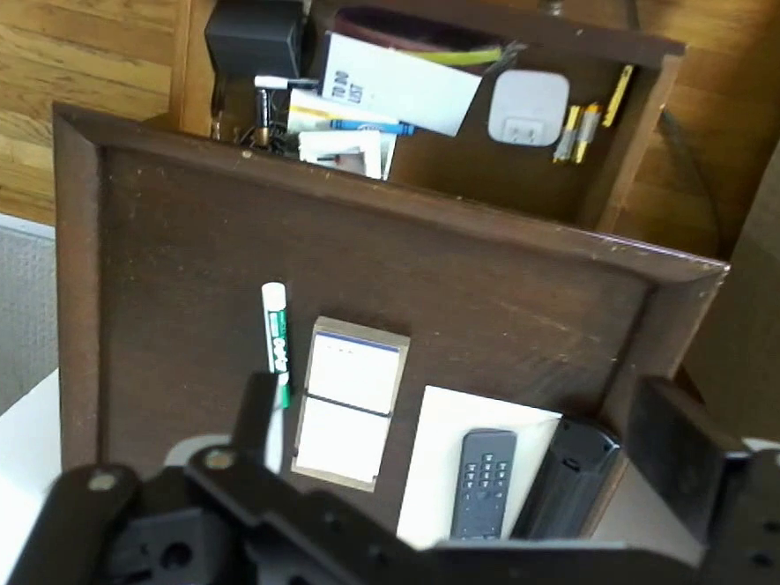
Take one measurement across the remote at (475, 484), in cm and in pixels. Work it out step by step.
Real size ≈ 4.4 cm
Endpoints: (456, 481), (508, 489)
Size in the image = √((508 - 456)² + (489 - 481)²) = 53 px
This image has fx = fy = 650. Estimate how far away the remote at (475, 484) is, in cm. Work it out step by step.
Depth = focal length · real size / size in the image = 650 · 4.4 / 53 = 54.0 cm
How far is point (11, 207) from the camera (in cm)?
139.7
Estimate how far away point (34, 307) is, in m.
1.446
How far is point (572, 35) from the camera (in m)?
0.454
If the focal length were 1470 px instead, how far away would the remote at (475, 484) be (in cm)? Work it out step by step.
Depth = focal length · real size / size in the image = 1470 · 4.4 / 53 = 122.0 cm
